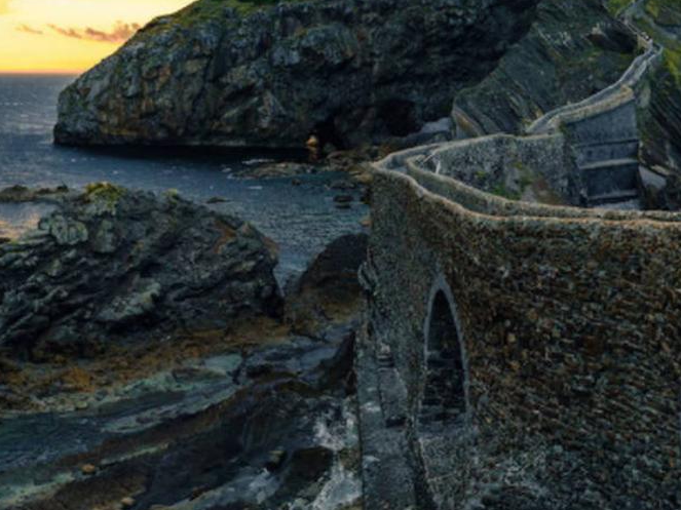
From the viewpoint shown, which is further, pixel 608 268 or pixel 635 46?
pixel 635 46

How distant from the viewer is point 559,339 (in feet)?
46.1

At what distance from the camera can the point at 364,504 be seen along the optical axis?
22.8 metres

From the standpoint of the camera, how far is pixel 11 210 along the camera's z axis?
7345 centimetres

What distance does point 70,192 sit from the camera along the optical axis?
259 ft

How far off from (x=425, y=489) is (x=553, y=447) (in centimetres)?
669

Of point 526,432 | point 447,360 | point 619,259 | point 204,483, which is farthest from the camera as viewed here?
point 204,483

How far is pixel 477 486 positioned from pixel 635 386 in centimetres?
403

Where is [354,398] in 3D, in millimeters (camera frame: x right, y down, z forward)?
(535, 4628, 30683)

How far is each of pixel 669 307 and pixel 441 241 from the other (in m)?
7.86

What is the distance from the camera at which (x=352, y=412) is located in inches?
1181

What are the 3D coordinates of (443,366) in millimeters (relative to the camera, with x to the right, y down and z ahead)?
(2468, 2639, 22104)

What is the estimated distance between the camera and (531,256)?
1458cm

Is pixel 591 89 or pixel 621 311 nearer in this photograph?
pixel 621 311

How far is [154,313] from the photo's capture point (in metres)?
38.2

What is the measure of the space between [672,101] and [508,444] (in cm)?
4940

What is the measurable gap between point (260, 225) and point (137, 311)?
2452 cm

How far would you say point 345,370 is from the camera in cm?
3314

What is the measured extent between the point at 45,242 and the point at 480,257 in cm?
2676

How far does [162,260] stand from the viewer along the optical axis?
39.7 m

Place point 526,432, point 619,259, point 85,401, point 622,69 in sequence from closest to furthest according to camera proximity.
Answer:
point 619,259 → point 526,432 → point 85,401 → point 622,69

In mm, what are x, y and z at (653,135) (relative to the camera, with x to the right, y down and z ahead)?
(19508, -7368, 55490)

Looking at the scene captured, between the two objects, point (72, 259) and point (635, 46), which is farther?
point (635, 46)
